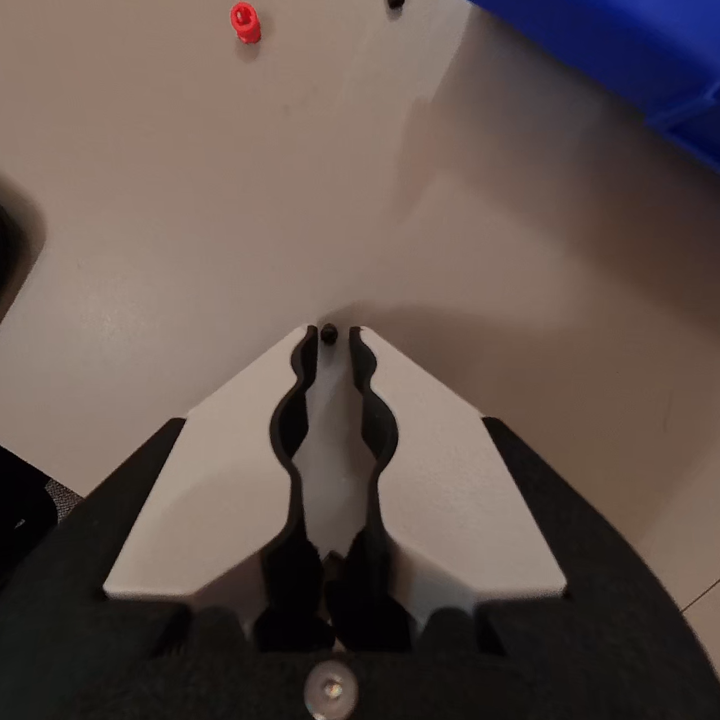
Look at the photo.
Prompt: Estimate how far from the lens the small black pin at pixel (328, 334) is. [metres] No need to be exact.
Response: 0.15

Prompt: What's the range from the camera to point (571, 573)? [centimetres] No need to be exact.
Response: 7

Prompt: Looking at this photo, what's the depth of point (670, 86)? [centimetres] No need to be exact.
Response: 11

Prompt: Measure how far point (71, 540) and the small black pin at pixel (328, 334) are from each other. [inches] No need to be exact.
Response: 4

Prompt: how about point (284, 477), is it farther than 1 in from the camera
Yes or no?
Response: yes

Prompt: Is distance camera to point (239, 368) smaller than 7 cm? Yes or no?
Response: no

